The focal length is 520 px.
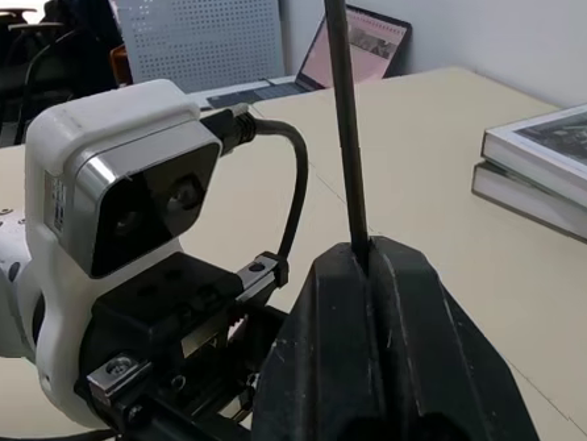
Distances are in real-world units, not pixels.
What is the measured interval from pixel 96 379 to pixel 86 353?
26 mm

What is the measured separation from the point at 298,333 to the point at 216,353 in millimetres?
116

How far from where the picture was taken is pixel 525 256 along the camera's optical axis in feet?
1.432

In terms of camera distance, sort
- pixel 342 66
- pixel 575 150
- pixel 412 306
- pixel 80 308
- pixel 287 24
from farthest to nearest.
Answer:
pixel 287 24 → pixel 575 150 → pixel 80 308 → pixel 342 66 → pixel 412 306

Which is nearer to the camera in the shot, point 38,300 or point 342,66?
point 342,66

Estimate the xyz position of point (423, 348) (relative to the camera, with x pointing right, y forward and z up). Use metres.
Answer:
(0.016, 0.065, -0.016)

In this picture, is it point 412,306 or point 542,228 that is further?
point 542,228

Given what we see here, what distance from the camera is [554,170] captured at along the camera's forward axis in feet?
1.467

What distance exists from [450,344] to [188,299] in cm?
11.1

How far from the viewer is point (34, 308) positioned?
0.195 metres

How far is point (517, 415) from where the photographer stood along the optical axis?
6.0cm

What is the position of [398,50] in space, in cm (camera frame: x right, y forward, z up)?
(20.1, 98.2, 32.6)

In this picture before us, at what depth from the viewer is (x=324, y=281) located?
77 mm

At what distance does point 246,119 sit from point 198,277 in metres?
0.060

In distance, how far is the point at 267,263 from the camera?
20.2 cm

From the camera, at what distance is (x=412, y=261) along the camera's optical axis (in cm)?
8.2

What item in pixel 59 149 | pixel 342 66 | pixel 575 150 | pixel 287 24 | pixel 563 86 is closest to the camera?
pixel 342 66

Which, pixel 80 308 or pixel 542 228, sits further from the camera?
pixel 542 228

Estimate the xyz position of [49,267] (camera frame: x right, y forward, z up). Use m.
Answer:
(-0.074, 0.158, -0.014)

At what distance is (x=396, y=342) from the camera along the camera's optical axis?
0.069 m

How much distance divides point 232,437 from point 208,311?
0.141ft

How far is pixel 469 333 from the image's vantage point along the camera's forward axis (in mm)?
70
